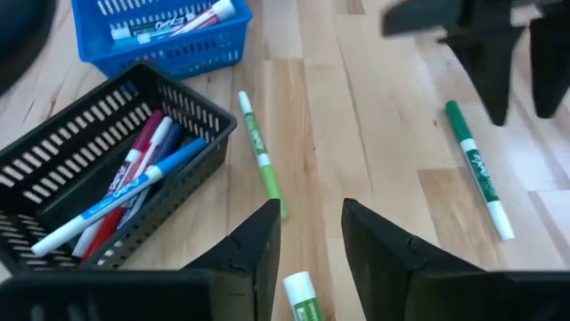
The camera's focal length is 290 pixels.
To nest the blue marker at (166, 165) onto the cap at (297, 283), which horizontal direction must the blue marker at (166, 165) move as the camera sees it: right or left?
right
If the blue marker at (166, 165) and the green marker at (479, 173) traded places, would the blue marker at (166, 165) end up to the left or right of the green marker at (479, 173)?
right
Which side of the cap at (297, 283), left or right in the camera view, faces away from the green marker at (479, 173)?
left
